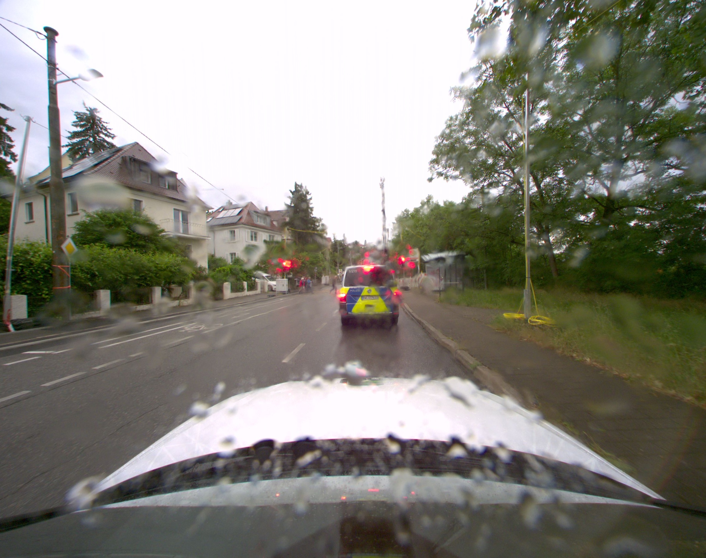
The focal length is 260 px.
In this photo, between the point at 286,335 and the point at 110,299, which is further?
the point at 110,299

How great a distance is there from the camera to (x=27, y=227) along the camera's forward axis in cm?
2011

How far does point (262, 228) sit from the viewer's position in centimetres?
3866

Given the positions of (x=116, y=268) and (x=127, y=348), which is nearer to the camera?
(x=127, y=348)

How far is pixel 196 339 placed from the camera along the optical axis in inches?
264

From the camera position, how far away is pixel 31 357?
5.33 metres

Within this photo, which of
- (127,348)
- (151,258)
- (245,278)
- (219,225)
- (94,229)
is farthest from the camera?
(219,225)

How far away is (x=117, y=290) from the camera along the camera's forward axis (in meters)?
11.1

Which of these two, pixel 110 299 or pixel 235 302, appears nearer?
pixel 110 299

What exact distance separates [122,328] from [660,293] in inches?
774

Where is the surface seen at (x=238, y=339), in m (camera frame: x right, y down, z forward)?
(-3.07, 1.56, 6.78)

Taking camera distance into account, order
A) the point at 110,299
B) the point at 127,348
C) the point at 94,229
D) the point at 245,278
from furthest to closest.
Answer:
the point at 245,278, the point at 94,229, the point at 110,299, the point at 127,348

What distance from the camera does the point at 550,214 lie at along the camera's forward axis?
1111cm

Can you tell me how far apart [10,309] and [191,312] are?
5018mm

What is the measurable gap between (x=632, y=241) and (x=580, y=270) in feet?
11.9

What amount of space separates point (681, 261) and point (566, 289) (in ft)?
12.7

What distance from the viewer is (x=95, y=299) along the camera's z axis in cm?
1078

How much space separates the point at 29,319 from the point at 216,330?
5889mm

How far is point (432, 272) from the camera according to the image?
19.9 metres

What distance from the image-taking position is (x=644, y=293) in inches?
439

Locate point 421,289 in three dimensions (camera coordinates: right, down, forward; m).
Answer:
(4.76, 0.91, 19.68)

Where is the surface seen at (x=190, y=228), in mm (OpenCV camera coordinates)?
(-15147, -4352, 23942)

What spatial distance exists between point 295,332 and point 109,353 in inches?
155
